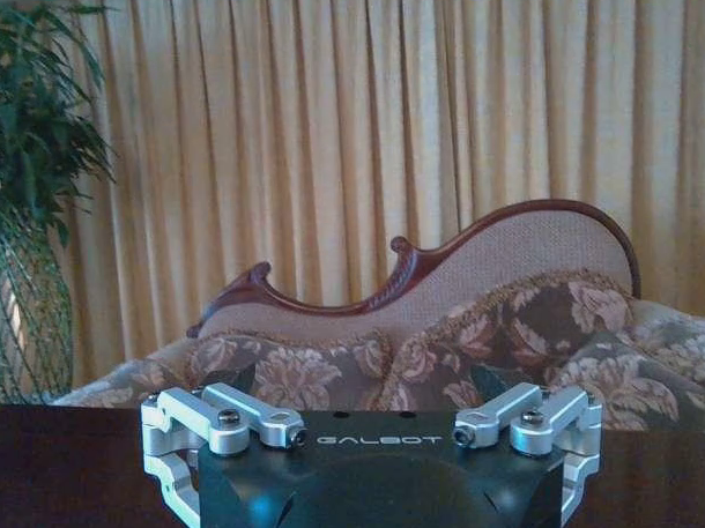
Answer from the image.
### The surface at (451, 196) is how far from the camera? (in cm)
217.1

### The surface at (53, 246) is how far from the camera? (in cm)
201.7

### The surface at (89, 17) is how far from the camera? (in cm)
240.3

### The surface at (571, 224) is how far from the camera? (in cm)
157.2

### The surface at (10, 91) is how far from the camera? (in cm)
172.4

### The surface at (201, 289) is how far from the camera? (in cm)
249.8

